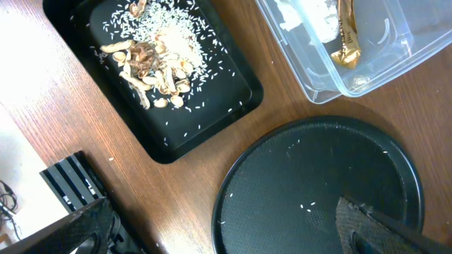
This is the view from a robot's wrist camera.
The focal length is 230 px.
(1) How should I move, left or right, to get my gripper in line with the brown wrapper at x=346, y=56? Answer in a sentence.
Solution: To reach the brown wrapper at x=346, y=56, the hand has to go right.
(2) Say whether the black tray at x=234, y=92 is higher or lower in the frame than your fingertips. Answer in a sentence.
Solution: The black tray at x=234, y=92 is higher in the frame.
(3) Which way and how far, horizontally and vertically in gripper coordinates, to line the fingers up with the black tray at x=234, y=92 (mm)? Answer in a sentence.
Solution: Aligning the claw with the black tray at x=234, y=92 in the gripper's own frame takes 13 millimetres to the right and 36 millimetres down.
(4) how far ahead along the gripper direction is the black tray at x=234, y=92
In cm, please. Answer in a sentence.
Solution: The axial distance from the jaws to the black tray at x=234, y=92 is 27.4 centimetres.
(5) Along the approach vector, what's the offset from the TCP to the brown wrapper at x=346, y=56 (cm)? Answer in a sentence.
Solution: Looking down the gripper's axis, the fingertips are behind the brown wrapper at x=346, y=56 by 28.1 centimetres.
